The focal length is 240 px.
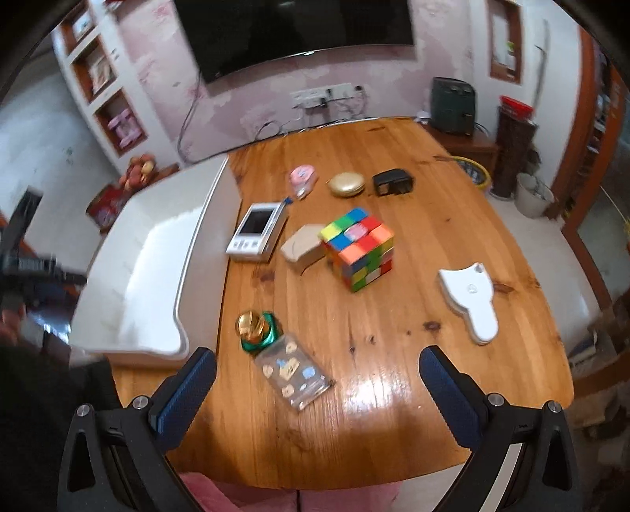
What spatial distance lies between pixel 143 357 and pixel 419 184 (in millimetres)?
437

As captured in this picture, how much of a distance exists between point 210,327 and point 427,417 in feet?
0.776

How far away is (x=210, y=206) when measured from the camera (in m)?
0.270

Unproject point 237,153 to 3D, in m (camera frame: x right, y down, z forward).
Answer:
(-0.211, -0.324, 0.541)

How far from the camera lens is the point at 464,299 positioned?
0.693ft

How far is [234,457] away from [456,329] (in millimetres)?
260

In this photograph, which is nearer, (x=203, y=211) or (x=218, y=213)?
(x=203, y=211)

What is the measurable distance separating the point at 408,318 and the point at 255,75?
135.8 cm

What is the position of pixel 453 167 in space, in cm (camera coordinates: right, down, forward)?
(24.3, -20.0, 35.7)

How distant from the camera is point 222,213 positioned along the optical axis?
307 mm

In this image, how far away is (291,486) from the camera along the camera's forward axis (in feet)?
0.533

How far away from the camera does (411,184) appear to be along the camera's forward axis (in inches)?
12.74

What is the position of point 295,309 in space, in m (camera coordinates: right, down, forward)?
(-0.026, 0.034, 0.266)

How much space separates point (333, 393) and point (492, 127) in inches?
67.05

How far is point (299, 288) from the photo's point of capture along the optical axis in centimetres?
28.0

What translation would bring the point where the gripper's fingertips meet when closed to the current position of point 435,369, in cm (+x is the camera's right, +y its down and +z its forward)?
(4.8, 0.2, -4.0)

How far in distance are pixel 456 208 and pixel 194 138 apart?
1492 mm

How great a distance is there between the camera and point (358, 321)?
244mm

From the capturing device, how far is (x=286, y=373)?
199 mm

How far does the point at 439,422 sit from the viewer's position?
17.2 cm

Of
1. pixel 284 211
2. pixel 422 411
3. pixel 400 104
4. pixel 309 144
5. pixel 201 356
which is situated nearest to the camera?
pixel 201 356

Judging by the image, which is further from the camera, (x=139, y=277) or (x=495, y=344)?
(x=139, y=277)

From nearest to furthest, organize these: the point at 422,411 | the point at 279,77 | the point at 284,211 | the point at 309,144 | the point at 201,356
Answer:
the point at 201,356, the point at 422,411, the point at 284,211, the point at 309,144, the point at 279,77

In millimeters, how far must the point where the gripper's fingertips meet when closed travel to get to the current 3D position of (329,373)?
106

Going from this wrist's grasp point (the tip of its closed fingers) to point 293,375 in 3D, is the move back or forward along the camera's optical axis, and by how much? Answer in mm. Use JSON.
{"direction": "forward", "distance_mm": 68}

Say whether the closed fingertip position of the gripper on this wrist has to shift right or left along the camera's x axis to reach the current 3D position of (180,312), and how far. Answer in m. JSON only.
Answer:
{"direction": "left", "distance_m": 0.124}
